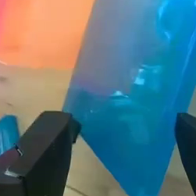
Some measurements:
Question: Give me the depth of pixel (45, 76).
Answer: 27.8 cm

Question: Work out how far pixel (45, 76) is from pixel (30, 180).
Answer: 22.4 cm

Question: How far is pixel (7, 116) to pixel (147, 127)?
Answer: 24.4 cm

